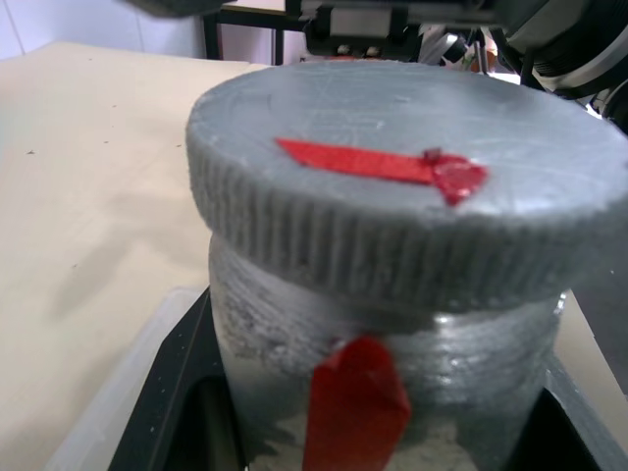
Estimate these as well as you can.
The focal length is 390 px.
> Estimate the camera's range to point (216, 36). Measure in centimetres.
Along the camera's viewing axis, point (216, 36) is 104.3 centimetres out.
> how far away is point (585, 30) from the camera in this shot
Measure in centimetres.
Point (585, 30) is at a depth of 22.2 centimetres.
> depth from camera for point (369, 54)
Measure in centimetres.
Point (369, 54) sits 14.2 centimetres from the camera.
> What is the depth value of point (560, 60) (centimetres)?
Point (560, 60) appears at a camera distance of 23.8 centimetres.
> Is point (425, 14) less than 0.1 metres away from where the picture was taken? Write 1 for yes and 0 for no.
0
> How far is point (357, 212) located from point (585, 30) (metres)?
The distance of point (357, 212) from point (585, 30) is about 0.259 metres.
